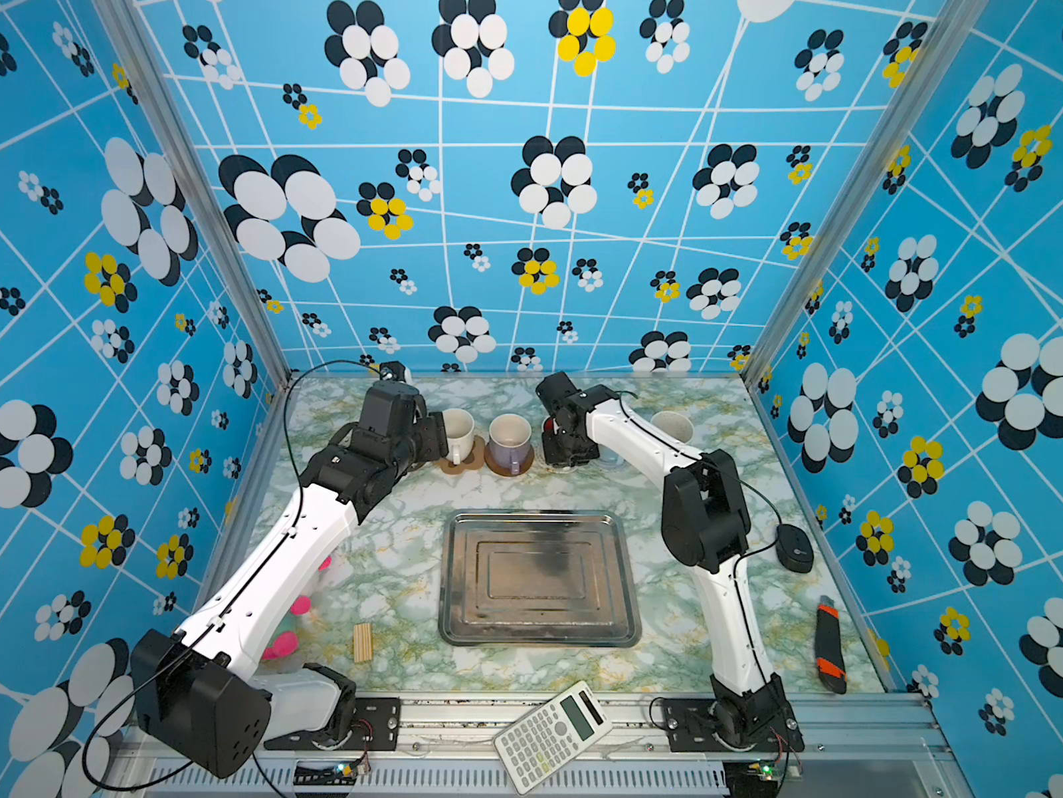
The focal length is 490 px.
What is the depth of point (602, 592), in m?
0.883
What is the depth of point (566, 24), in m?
0.732
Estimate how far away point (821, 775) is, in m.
0.715
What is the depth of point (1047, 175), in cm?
61.1
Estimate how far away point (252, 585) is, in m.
0.441
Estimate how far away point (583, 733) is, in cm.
73.6
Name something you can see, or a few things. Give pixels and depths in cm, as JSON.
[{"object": "white scientific calculator", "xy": [553, 735], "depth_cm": 73.4}, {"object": "small wooden block", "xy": [362, 633], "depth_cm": 82.6}, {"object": "orange black utility knife", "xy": [831, 673], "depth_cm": 78.0}]
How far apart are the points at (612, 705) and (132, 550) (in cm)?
79.1
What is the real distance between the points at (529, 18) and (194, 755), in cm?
98.3
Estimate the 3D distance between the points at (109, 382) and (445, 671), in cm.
68.0
